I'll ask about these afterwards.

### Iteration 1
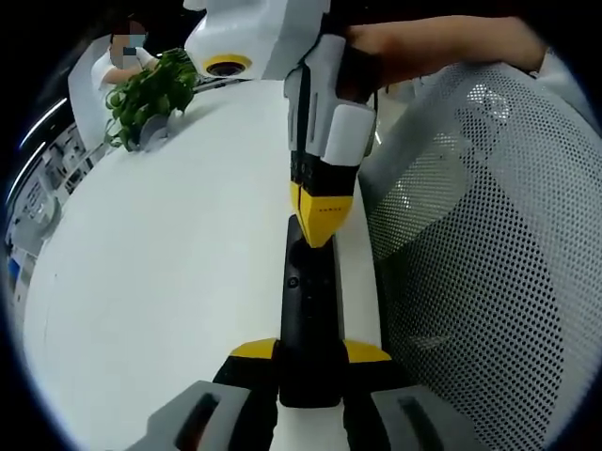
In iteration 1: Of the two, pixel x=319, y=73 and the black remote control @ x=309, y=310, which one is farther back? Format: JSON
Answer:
{"result": "black remote control @ x=309, y=310"}
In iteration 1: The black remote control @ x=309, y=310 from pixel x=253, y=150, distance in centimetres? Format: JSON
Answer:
{"result_cm": 26.2}

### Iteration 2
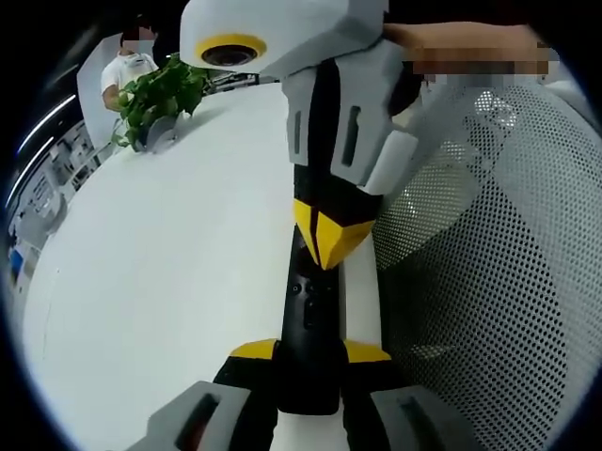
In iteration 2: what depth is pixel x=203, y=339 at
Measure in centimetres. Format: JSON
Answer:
{"result_cm": 12.2}

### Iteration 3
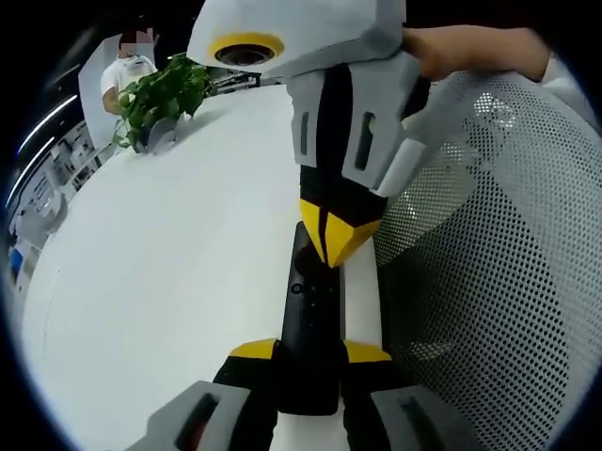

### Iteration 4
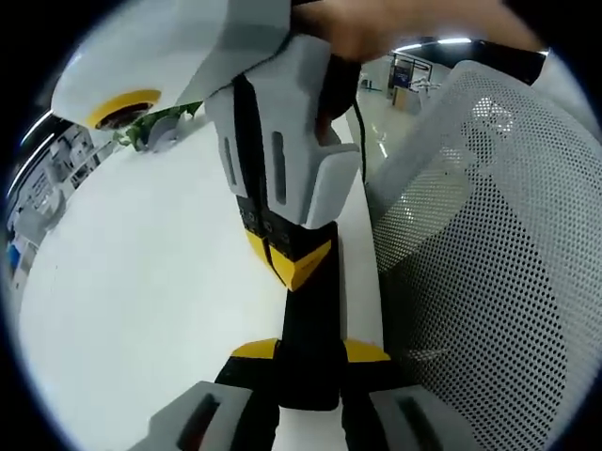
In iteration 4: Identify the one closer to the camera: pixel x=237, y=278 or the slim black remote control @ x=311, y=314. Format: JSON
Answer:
{"result": "slim black remote control @ x=311, y=314"}
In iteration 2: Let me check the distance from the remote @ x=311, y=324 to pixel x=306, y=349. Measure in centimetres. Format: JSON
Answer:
{"result_cm": 1.8}
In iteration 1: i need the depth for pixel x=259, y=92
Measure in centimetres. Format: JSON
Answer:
{"result_cm": 62.5}
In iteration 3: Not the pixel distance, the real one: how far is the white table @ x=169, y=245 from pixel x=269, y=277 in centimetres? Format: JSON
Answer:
{"result_cm": 12.7}
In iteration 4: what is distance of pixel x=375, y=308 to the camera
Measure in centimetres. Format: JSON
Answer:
{"result_cm": 13.9}
